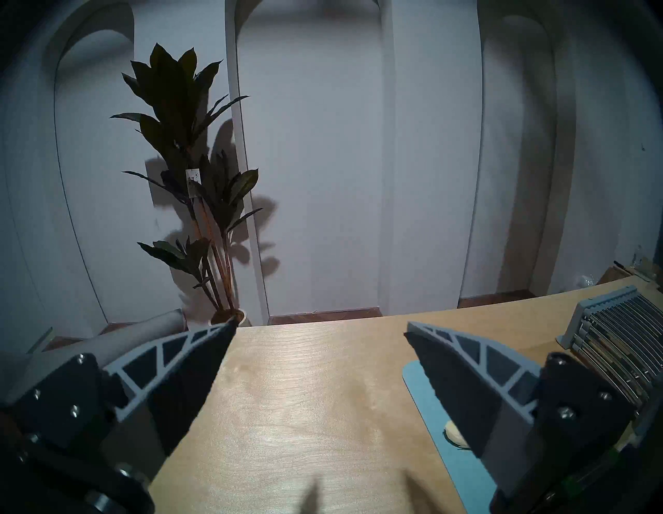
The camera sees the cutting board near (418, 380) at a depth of 34.6 cm.
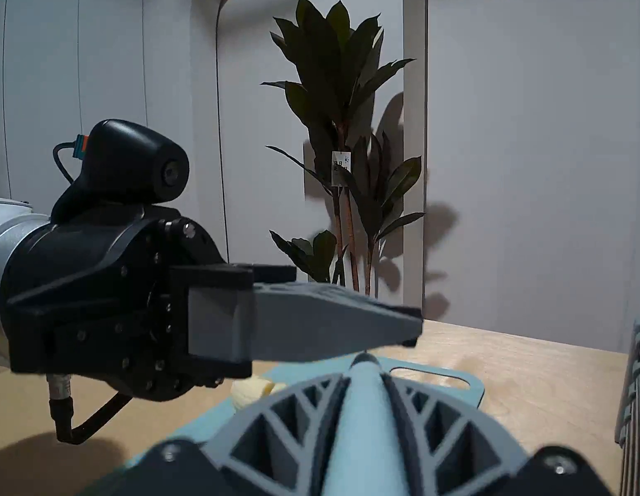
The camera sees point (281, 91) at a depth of 206.4 cm.
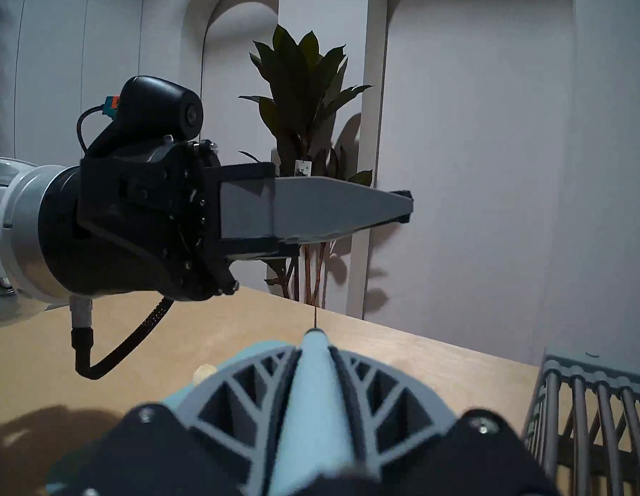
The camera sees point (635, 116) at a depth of 95.1 cm.
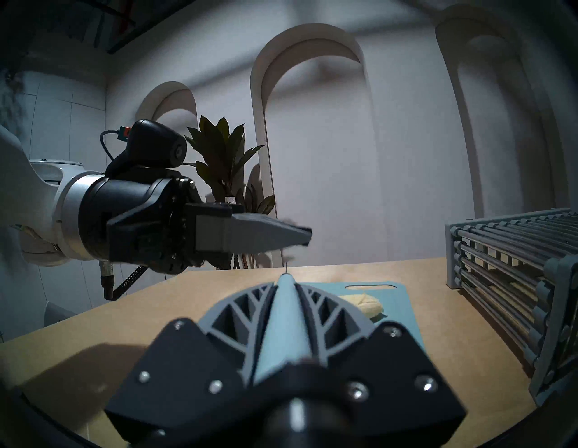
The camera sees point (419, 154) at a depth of 121.2 cm.
